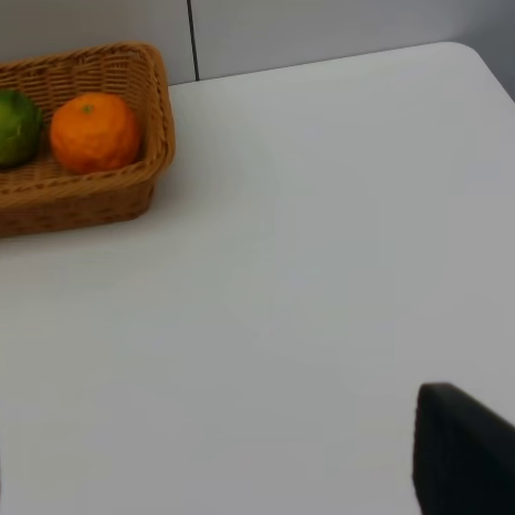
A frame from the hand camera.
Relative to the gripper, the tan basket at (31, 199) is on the left.
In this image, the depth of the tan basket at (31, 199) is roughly forty-nine centimetres.
